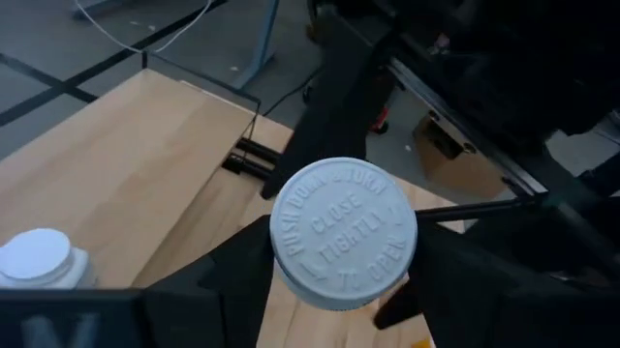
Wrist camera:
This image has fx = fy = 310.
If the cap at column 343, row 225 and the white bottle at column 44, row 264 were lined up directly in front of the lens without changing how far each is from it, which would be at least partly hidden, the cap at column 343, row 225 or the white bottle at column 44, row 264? the white bottle
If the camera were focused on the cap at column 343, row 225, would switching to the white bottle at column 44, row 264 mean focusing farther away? yes
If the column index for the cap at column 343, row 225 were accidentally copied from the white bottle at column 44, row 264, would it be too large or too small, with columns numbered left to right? too small
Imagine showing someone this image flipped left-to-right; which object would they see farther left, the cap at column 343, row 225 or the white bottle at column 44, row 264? the cap
